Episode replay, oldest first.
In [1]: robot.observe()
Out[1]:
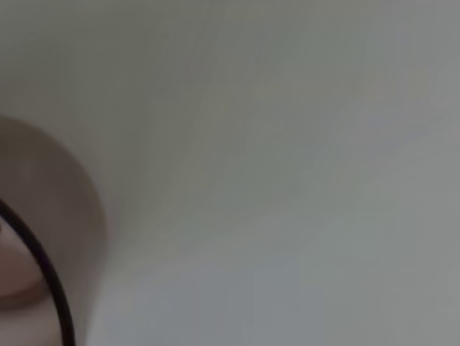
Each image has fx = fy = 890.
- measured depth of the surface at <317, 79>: 22.3 cm
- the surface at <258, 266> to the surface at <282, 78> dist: 4.8 cm
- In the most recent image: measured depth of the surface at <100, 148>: 22.4 cm
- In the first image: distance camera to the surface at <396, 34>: 22.3 cm
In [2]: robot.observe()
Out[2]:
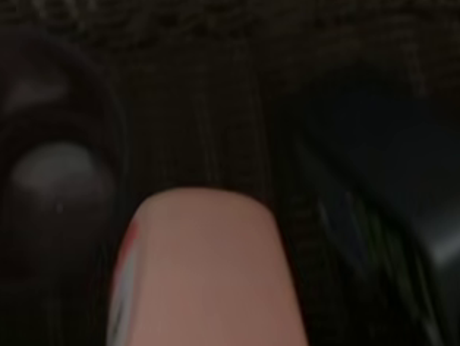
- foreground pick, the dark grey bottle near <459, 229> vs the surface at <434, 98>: the dark grey bottle near <459, 229>
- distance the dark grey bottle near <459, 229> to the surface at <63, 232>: 15.6 cm
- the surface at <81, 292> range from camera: 32.3 cm
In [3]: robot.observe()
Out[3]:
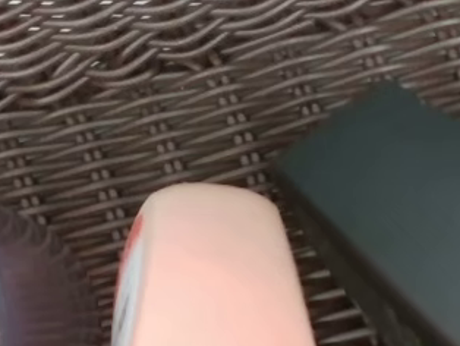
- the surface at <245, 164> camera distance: 24.1 cm
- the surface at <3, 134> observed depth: 24.6 cm
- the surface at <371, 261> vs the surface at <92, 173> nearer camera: the surface at <371, 261>
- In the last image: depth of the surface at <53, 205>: 24.2 cm
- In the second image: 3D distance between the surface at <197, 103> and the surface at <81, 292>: 8.4 cm
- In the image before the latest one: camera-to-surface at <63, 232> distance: 32.8 cm
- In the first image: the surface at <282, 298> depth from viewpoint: 23.0 cm
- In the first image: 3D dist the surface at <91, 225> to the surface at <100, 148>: 2.0 cm
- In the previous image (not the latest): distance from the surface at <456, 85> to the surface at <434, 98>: 1.0 cm
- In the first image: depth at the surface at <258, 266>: 22.9 cm
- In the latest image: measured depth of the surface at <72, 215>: 24.2 cm
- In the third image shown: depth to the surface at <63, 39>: 23.4 cm
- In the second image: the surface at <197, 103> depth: 34.1 cm
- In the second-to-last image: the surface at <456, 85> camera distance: 34.5 cm
